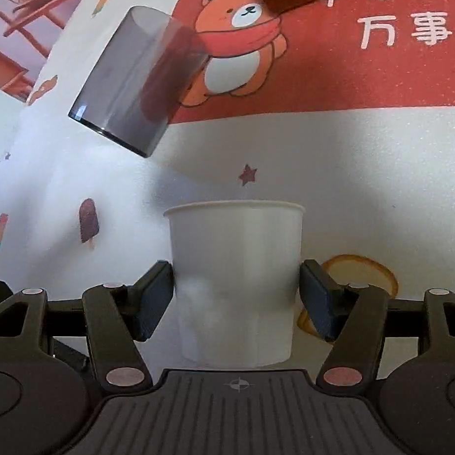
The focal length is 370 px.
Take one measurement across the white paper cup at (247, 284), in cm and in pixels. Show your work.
Physical size ≈ 4.3 cm
Edge pixels: (175, 284), (297, 284)
Apparent size = 297 − 175 = 122 px
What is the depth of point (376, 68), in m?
0.201
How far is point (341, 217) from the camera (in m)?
0.181
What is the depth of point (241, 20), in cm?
27.6
